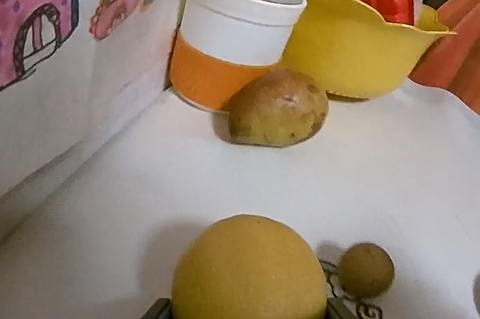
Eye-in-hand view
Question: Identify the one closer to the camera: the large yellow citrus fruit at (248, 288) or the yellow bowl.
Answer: the large yellow citrus fruit

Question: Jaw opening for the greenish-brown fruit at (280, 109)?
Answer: 6.7 cm

